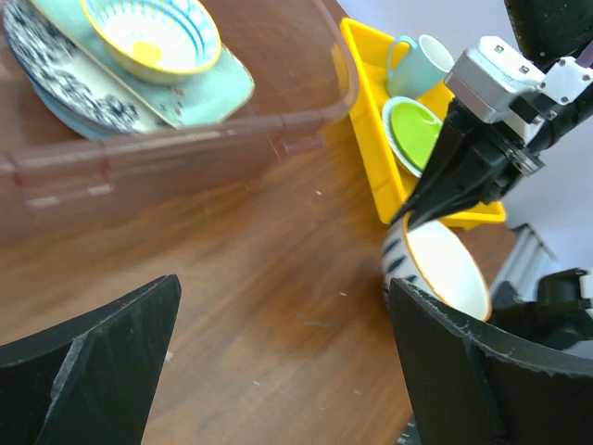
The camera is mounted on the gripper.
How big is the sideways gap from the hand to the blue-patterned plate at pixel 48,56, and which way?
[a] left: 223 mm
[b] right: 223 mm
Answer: a
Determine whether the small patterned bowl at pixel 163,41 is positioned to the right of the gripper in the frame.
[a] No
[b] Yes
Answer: a
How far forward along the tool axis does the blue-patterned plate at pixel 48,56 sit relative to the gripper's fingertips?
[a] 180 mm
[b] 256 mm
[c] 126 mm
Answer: b
